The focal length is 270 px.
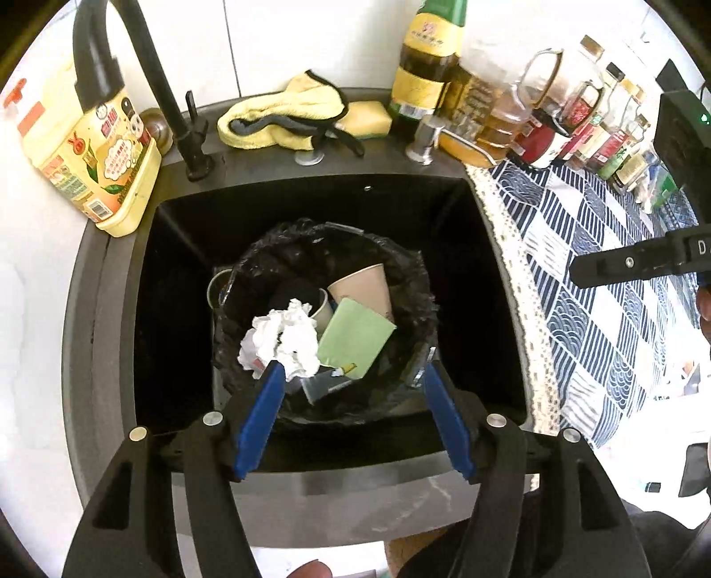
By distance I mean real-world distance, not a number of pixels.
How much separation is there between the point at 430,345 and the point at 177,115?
36.8 cm

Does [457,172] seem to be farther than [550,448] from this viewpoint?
Yes

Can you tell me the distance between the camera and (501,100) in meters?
0.215

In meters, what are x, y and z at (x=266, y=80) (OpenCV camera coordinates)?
(-0.121, -0.291, 0.268)

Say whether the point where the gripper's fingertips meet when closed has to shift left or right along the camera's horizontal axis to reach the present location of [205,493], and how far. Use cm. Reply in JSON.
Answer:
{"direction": "left", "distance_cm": 3.6}

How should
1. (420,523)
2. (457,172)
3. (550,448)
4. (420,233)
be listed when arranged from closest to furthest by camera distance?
1. (550,448)
2. (420,523)
3. (457,172)
4. (420,233)

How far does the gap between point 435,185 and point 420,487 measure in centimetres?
34.1

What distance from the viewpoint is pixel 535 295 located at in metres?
0.266

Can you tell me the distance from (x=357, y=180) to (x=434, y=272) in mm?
212

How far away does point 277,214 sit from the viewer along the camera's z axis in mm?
338

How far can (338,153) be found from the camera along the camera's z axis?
30.6 cm

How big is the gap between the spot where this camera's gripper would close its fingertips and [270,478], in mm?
155

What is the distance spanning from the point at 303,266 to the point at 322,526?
0.319 meters

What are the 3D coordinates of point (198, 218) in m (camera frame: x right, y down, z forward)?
(-0.211, -0.105, 0.311)

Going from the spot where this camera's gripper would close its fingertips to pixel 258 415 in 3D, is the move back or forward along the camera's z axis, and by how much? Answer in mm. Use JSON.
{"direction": "back", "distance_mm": 49}

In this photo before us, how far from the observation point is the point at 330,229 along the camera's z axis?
33.3cm

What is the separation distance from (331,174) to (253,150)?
11.3 centimetres

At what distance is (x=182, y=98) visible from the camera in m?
0.250

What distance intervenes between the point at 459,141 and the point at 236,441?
0.339 meters

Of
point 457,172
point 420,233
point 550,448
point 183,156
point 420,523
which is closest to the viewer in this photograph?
point 550,448

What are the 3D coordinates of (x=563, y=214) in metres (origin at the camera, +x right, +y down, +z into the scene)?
(0.318, -0.127, 0.320)

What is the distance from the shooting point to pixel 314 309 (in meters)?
0.368

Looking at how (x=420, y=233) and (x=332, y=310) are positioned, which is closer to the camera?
(x=332, y=310)

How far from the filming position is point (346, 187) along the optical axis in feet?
1.026

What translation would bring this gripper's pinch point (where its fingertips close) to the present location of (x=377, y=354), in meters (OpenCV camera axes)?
(0.025, 0.034, 0.196)

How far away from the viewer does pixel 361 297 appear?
35.2 cm

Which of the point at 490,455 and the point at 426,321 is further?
the point at 426,321
